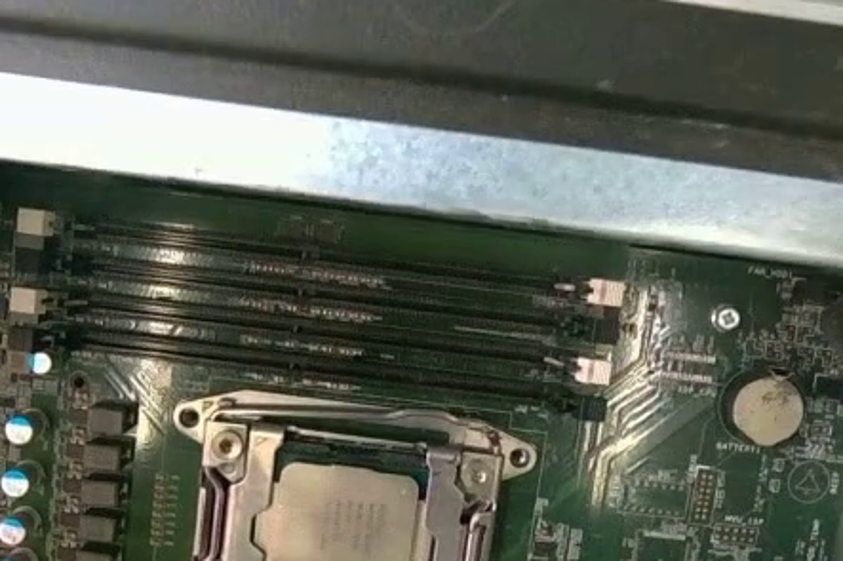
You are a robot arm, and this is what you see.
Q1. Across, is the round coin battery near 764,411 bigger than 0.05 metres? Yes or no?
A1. no

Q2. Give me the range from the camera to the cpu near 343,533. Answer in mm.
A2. about 211 millimetres

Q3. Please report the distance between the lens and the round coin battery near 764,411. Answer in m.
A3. about 0.210 metres

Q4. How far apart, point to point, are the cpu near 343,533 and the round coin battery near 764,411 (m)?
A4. about 0.123 metres

